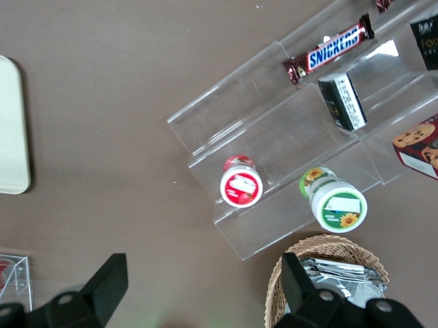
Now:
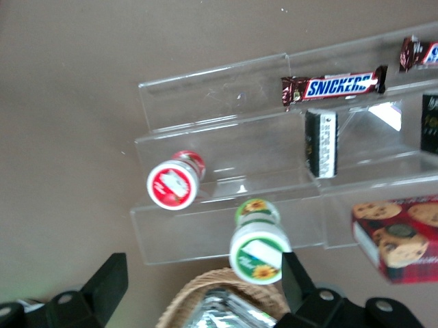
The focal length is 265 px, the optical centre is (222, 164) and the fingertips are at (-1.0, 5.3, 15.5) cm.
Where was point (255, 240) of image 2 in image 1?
[332, 198]
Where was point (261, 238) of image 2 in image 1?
[336, 194]
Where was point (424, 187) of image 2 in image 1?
out of view
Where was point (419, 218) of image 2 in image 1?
out of view
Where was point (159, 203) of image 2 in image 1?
[237, 205]
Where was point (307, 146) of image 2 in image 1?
[332, 109]
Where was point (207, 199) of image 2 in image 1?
[269, 188]
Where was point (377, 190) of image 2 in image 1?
[406, 119]
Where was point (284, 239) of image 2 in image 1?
[353, 188]
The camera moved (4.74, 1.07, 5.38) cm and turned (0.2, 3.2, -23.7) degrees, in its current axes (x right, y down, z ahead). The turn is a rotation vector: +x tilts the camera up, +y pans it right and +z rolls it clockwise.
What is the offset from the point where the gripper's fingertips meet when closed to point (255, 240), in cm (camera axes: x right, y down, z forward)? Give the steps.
Same point in image 1: (332, 198)
Lens distortion: small
Without the rotation = (332, 198) rotated by (-0.2, -3.2, 23.7) degrees = (293, 236)
Disparity in x = 293 - 255 = 38 px
Pixels from centre = 293 - 222 = 71 px
Depth = (focal length * move right - pixels from centre * move ahead) / disparity = (265 * 4.74 - 71 * 5.38) / 38 = (1256.1 - 381.98) / 38 = 874.12 / 38 = 23.0 cm
Right of the camera = (x - centre x) * depth / focal length = (255 - 222) * 23.0 / 265 = 2.9 cm
Down from the camera = (y - centre y) * depth / focal length = (240 - 164) * 23.0 / 265 = 6.6 cm
Offset = (right, down, depth) - fingertips = (2.9, 6.6, 23.0) - (-1.0, 5.3, 15.5) = (3.9, 1.3, 7.5) cm
Between the fingers? no
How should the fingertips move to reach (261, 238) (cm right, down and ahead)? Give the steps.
Same point in image 1: (336, 194)
Lens distortion: small
Without the rotation = (336, 194) rotated by (-0.2, -3.2, 23.7) degrees = (298, 234)
Disparity in x = 298 - 261 = 37 px
Pixels from centre = 298 - 222 = 76 px
Depth = (focal length * move right - pixels from centre * move ahead) / disparity = (265 * 4.74 - 76 * 5.38) / 37 = (1256.1 - 408.88) / 37 = 847.22 / 37 = 22.9 cm
Right of the camera = (x - centre x) * depth / focal length = (261 - 222) * 22.9 / 265 = 3.4 cm
Down from the camera = (y - centre y) * depth / focal length = (238 - 164) * 22.9 / 265 = 6.4 cm
Offset = (right, down, depth) - fingertips = (3.4, 6.4, 22.9) - (-1.0, 5.3, 15.5) = (4.4, 1.1, 7.4) cm
Between the fingers? no
